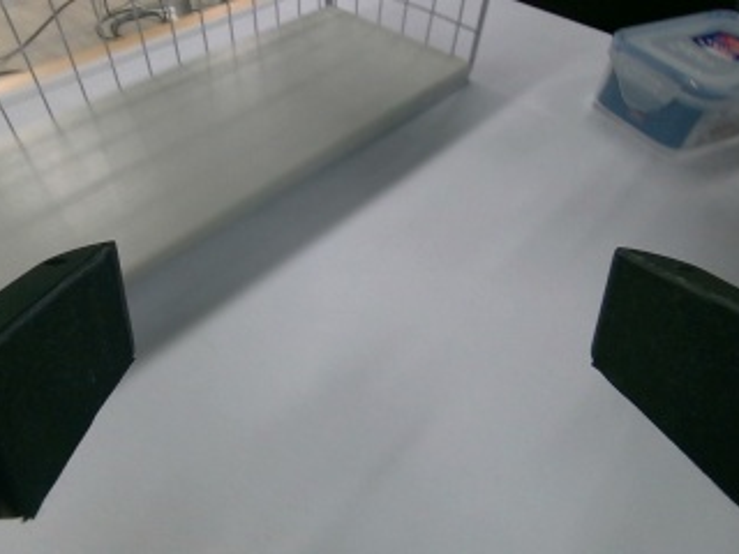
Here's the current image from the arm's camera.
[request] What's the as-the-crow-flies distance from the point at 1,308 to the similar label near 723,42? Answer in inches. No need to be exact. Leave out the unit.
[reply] 18
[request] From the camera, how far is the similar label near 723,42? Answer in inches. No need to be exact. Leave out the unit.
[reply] 14
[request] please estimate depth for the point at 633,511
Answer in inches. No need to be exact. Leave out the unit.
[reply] 8
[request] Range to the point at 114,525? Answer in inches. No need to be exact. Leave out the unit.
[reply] 7
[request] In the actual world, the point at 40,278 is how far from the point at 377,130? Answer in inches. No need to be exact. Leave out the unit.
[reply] 11
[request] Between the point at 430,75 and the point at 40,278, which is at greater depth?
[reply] point at 430,75
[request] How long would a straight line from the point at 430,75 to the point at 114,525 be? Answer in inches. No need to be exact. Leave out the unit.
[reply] 14
